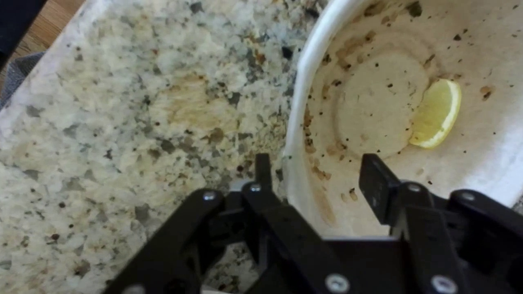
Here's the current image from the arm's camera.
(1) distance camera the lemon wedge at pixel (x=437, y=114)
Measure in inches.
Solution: 8.9 in
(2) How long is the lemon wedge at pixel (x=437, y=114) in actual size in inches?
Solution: 2.1 in
